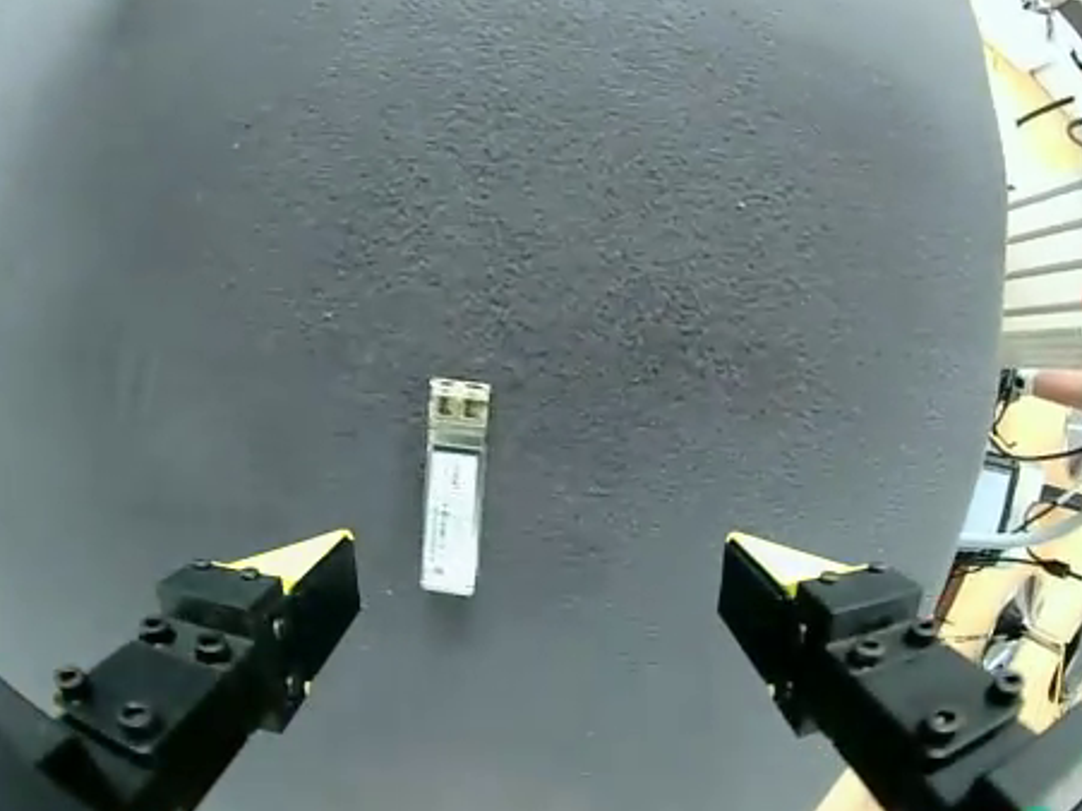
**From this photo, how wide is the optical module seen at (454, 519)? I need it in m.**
Roughly 0.014m.

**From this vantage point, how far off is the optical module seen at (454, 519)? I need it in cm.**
Roughly 12.0cm.

